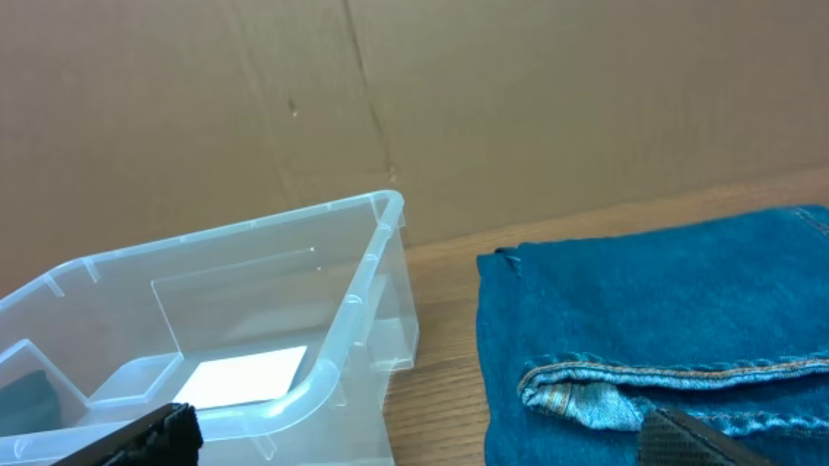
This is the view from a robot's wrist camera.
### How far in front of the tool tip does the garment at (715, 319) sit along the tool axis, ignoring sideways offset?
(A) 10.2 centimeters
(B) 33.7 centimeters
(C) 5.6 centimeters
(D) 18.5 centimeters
D

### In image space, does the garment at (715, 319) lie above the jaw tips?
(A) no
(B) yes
B

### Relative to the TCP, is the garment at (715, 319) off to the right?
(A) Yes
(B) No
A

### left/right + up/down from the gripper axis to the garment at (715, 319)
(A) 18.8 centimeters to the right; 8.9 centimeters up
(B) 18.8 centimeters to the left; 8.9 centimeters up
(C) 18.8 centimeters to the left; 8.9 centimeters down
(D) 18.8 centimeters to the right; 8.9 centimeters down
D

